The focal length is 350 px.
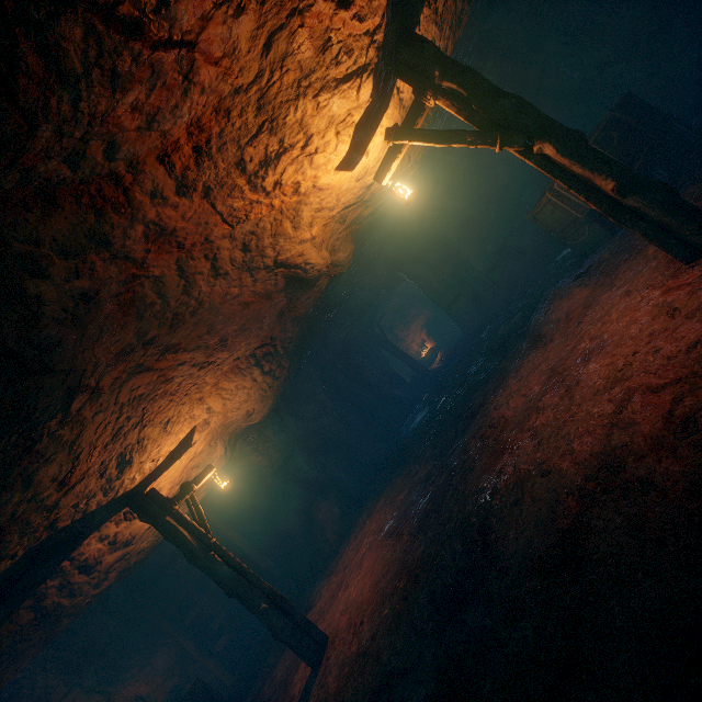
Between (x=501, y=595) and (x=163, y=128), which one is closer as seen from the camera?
(x=163, y=128)

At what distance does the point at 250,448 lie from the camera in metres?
12.7

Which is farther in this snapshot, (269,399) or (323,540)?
(323,540)

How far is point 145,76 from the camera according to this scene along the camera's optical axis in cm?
244

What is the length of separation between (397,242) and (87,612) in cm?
1630

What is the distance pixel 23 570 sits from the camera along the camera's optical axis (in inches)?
229

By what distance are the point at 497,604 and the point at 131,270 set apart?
547 cm

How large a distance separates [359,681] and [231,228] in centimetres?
663

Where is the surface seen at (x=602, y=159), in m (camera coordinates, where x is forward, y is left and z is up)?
(4.28, -3.07, 2.33)

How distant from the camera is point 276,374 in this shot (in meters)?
10.4

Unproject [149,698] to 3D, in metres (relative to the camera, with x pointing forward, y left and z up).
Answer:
(11.31, 6.49, -11.19)

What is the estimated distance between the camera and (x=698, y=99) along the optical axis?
306 inches

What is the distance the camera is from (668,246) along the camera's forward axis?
4391 mm

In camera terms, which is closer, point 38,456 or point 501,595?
point 501,595

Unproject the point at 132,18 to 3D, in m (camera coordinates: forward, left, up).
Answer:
(2.05, 1.28, 1.95)

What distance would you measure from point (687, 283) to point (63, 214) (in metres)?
6.59

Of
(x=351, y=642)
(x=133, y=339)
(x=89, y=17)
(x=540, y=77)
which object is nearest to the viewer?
(x=89, y=17)

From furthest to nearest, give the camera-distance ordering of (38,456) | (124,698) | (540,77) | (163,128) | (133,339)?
(124,698), (540,77), (133,339), (38,456), (163,128)

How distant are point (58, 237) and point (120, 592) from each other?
44.6 ft

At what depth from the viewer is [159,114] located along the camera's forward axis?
2.93m

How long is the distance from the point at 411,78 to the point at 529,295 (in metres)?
8.33

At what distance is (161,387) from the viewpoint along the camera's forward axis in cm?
650

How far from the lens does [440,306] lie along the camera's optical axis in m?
14.2
